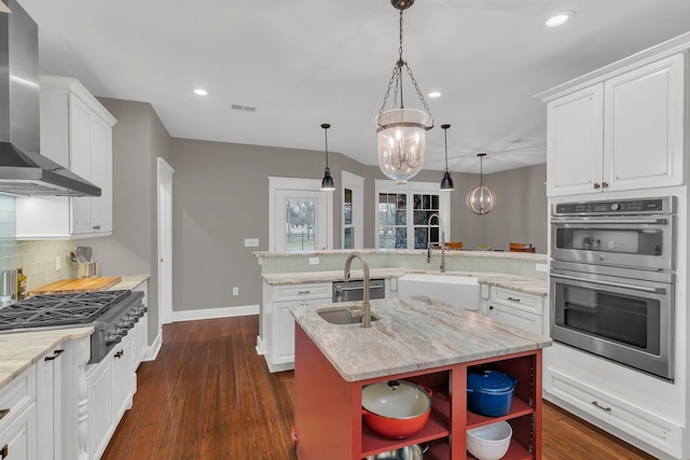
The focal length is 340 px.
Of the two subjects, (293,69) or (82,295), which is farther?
(293,69)

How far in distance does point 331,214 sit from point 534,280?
3372 mm

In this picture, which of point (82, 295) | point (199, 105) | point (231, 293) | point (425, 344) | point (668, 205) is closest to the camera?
point (425, 344)

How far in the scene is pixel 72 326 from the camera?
1.76 meters

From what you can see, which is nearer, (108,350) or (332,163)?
(108,350)

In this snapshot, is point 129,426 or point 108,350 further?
point 129,426

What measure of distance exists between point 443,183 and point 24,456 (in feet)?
16.2

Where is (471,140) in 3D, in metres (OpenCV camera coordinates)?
(1.96, -1.38, 5.21)

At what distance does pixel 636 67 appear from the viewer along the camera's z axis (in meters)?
2.06

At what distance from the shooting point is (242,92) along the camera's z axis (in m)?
3.32

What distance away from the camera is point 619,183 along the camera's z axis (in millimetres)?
2182

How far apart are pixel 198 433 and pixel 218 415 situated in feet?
0.76

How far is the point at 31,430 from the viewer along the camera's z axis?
1.44 meters

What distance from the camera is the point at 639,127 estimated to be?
2.07 m

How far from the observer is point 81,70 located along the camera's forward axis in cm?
285

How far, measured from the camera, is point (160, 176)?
3951 millimetres

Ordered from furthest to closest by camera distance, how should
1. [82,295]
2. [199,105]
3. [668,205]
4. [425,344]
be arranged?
[199,105]
[82,295]
[668,205]
[425,344]

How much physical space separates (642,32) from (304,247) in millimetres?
4641

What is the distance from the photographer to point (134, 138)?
138 inches

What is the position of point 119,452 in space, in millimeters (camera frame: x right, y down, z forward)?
(-1427, 1410, 2135)

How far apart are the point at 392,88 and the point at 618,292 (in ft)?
8.09

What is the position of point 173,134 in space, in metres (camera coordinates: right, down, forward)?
(-2.45, -1.36, 4.80)

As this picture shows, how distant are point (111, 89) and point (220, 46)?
1508 mm
